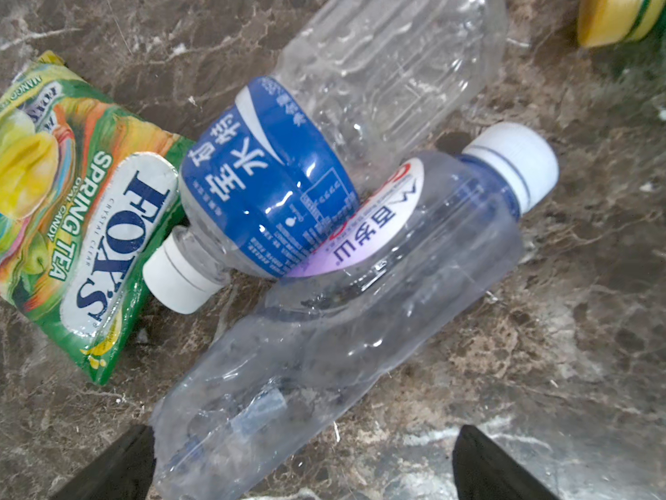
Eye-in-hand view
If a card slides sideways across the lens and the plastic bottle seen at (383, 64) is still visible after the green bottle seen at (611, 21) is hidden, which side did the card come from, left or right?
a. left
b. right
b.
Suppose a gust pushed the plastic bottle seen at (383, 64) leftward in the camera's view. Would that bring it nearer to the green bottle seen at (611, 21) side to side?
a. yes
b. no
b.
